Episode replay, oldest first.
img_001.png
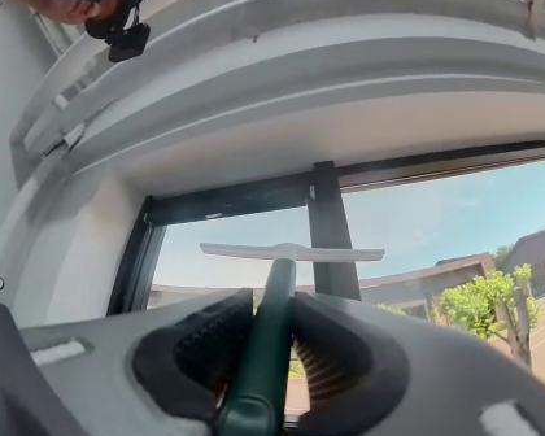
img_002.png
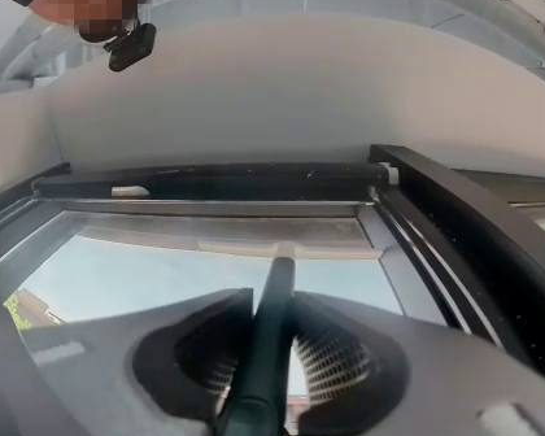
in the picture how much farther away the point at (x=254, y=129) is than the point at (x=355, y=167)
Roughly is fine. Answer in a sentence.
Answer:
Relative to the camera, the point at (x=254, y=129) is deeper than the point at (x=355, y=167) by 96 mm.
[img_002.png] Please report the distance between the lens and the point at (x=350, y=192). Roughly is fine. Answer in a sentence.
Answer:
In camera coordinates, the point at (x=350, y=192) has a depth of 247 mm.
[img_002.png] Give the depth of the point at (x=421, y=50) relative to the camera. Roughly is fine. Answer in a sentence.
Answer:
The estimated depth of the point at (x=421, y=50) from the camera is 231 mm.
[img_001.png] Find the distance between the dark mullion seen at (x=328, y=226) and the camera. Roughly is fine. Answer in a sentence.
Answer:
The z-distance from the camera to the dark mullion seen at (x=328, y=226) is 573 mm.
